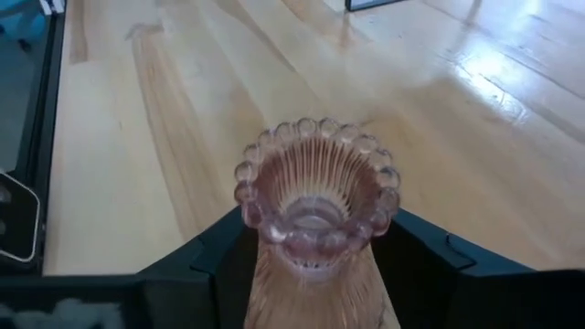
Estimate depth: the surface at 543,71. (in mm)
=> 242 mm, roughly.
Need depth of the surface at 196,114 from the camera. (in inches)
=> It's roughly 8.7 in from the lens.
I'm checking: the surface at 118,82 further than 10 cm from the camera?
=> yes
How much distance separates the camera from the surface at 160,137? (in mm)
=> I'd say 206 mm.
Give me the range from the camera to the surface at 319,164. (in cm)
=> Looks like 8.4 cm.
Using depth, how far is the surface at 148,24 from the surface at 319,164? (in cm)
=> Best guess: 32.0 cm.
